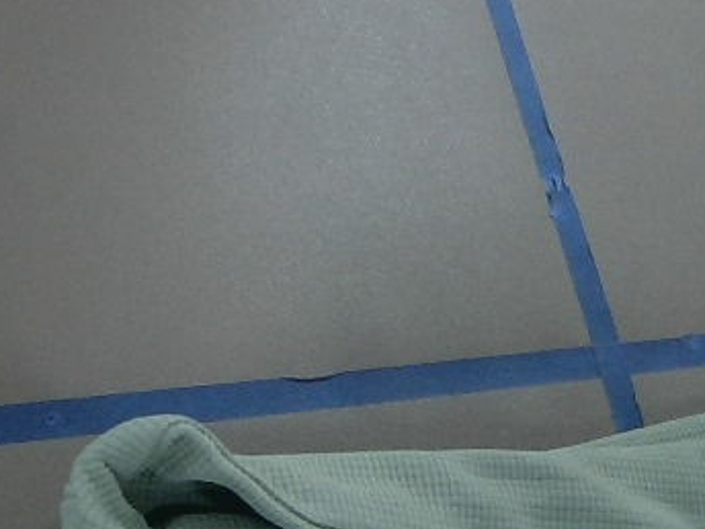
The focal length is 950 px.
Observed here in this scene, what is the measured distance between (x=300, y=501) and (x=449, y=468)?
0.046m

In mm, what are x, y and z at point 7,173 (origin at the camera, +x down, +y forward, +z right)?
(-26, 266, -98)

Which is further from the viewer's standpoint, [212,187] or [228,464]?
[212,187]

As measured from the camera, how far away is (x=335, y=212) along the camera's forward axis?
0.955 feet

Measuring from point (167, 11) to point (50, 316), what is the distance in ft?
0.361

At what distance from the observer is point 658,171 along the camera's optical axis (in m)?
0.333

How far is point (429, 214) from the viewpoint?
11.81 inches

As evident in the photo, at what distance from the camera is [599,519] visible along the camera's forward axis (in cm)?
25.6

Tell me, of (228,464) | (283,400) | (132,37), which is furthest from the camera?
(132,37)

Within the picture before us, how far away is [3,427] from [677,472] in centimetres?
18.1

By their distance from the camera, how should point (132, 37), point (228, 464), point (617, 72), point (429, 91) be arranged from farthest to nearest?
point (617, 72) → point (429, 91) → point (132, 37) → point (228, 464)

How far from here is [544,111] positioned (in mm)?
329

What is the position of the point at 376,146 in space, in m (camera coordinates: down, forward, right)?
(-0.038, 0.304, 0.008)

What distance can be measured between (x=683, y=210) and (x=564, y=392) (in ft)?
0.276

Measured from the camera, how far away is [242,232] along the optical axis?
280mm

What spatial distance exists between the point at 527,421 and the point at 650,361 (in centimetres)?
4.8

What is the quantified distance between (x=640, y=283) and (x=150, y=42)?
0.573 ft

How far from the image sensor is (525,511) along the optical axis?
256 millimetres

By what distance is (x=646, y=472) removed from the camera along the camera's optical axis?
0.271 m

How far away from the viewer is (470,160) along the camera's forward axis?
31.2 centimetres

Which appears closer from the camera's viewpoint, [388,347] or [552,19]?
[388,347]

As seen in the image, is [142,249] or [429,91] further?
[429,91]

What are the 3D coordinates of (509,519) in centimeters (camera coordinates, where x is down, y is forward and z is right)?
(6.6, 25.5, 4.0)
